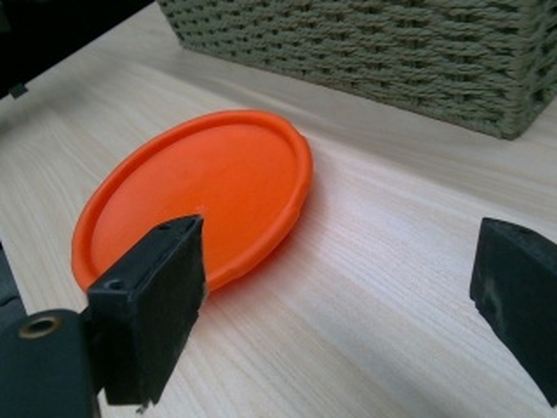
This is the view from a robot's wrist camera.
farther from lens, the spot at [258, 295] or the spot at [395, 75]: the spot at [395, 75]
lens-to-spot at [98, 74] distance: 48 cm
the spot at [516, 54] to the spot at [395, 75] straight line: 7 cm
line length the spot at [98, 74] to the spot at [364, 208]: 42 cm
